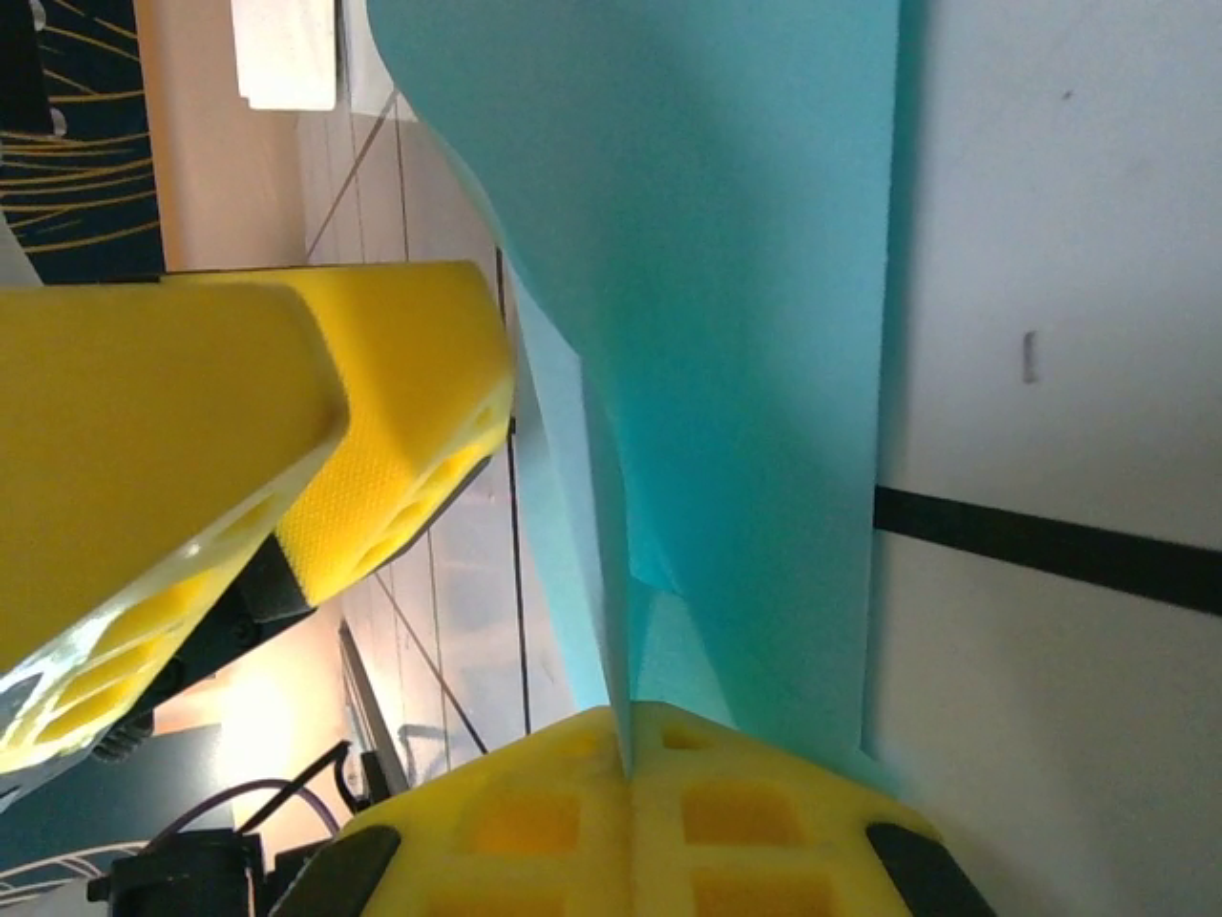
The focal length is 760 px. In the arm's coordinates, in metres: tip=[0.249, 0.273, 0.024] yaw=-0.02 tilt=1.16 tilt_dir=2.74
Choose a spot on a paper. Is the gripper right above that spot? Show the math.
Paper: at (745, 346)
Where the gripper would land: (707, 726)
Gap right in the picture ≈ 0.014 m
Gap up in the picture ≈ 0.048 m
Picture right, in the arm's axes = (cos(yaw), sin(yaw)) = (cos(-0.02), sin(-0.02)) = (1.000, -0.020)
Picture up, in the arm's axes = (-sin(yaw), cos(yaw)) = (0.020, 1.000)
Move = gap right · picture right + gap up · picture up = 0.014 · (1.000, -0.020) + 0.048 · (0.020, 1.000) = (0.015, 0.048) m
Goal = tip + move = (0.249, 0.273) + (0.015, 0.048) = (0.264, 0.321) m
Distance to move = √(0.015² + 0.048²) = 0.050 m
Lined up (within 0.02 m)? 0.050 ≥ 0.02, so no
